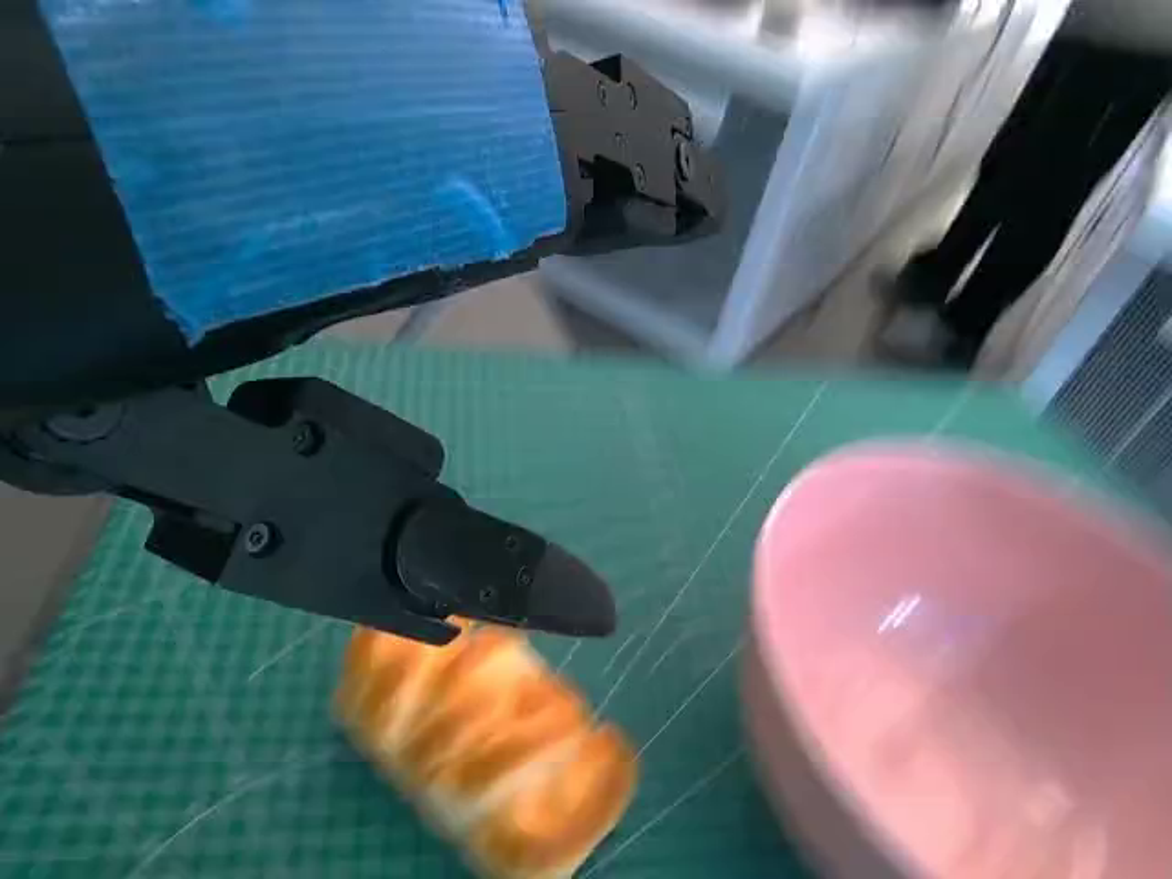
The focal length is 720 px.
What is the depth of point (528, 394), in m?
0.43
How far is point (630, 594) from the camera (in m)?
0.34
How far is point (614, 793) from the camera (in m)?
0.24
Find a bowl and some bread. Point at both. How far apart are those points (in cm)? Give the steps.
Bowl: pixel (973, 660), depth ≈ 31.3 cm
Bread: pixel (480, 749), depth ≈ 23.4 cm
Difference in the image plane ≈ 20.5 cm
Depth difference = 31.3 − 23.4 = 7.9 cm
Total distance = √(difference in the image plane² + depth difference²) = √(20.5² + 7.9²) = 22.0 cm
